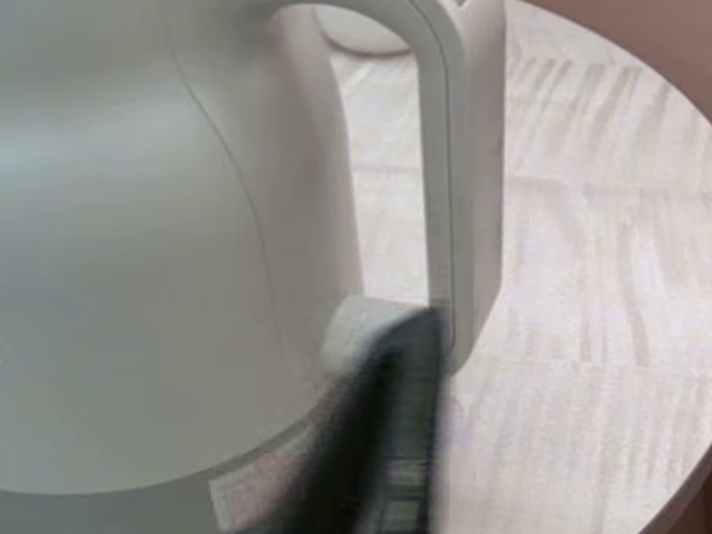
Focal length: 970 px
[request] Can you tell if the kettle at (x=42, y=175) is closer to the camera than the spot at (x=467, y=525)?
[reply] yes
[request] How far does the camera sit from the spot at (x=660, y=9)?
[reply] That's 69.7 cm.
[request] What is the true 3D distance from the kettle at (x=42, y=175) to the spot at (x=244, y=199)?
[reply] Best guess: 3.9 cm.
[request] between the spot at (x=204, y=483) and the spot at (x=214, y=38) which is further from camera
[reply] That's the spot at (x=204, y=483).
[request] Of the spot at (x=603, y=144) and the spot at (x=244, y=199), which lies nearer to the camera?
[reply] The spot at (x=244, y=199), it seems.
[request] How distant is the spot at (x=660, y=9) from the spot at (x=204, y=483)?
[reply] Roughly 56.0 cm in a straight line.
